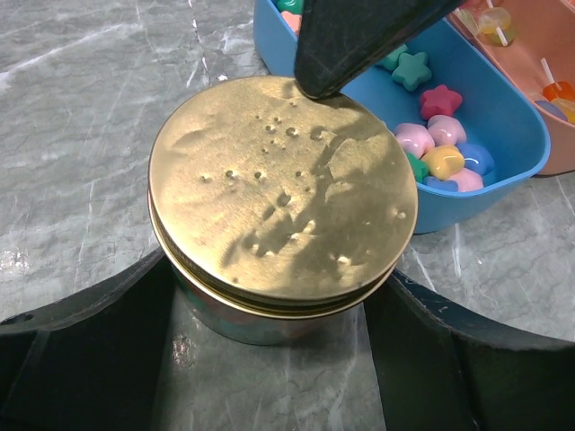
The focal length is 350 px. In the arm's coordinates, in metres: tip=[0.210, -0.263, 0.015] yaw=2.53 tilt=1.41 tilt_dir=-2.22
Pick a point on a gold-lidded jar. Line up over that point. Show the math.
Gold-lidded jar: at (282, 195)
Spot straight below the gripper: (272, 259)
Offset right in the picture ≈ -0.005 m (measured in the arm's xy plane; from this camera angle, the point appears right of the landing spot)
Offset up in the picture ≈ -0.005 m (measured in the arm's xy plane; from this camera angle, the point appears above the landing spot)
Picture right, in the arm's axes = (cos(yaw), sin(yaw)) = (cos(2.53), sin(2.53)) = (-0.819, 0.574)
Picture up, in the arm's axes = (-sin(yaw), cos(yaw)) = (-0.574, -0.819)
Move = offset right × picture right + offset up × picture up = -0.005 × (-0.819, 0.574) + (-0.005) × (-0.574, -0.819) = (0.007, 0.001) m
New position = tip + move = (0.210, -0.263) + (0.007, 0.001) = (0.217, -0.262) m
Length of the move = √(0.007² + 0.001²) = 0.007 m
Lined up already (within 0.02 m)? 0.007 < 0.02, so yes
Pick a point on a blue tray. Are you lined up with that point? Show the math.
Blue tray: at (498, 118)
Spot straight below the gripper: (272, 259)
Offset right in the picture ≈ 0.121 m
Offset up in the picture ≈ 0.086 m
Picture right, in the arm's axes = (cos(yaw), sin(yaw)) = (cos(2.53), sin(2.53)) = (-0.819, 0.574)
Picture up, in the arm's axes = (-sin(yaw), cos(yaw)) = (-0.574, -0.819)
Move = offset right × picture right + offset up × picture up = 0.121 × (-0.819, 0.574) + 0.086 × (-0.574, -0.819) = (-0.148, -0.001) m
New position = tip + move = (0.210, -0.263) + (-0.148, -0.001) = (0.062, -0.264) m
Length of the move = √((-0.148)² + (-0.001)²) = 0.148 m
Lined up (within 0.02 m)? 0.148 ≥ 0.02, so no
